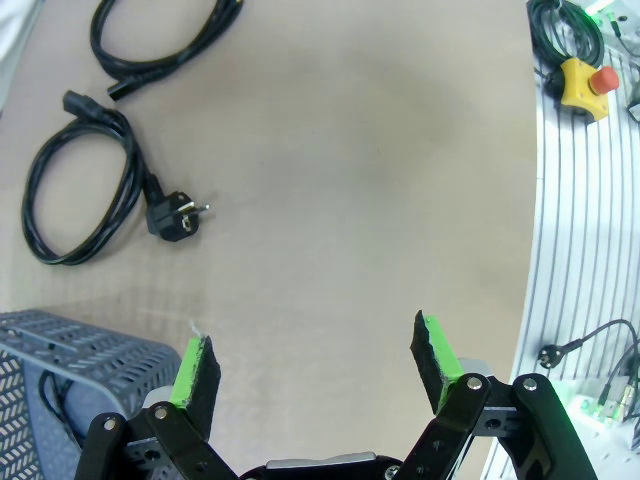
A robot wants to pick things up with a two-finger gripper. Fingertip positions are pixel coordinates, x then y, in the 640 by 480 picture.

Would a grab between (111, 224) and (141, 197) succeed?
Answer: No

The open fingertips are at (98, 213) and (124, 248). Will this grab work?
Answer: Yes

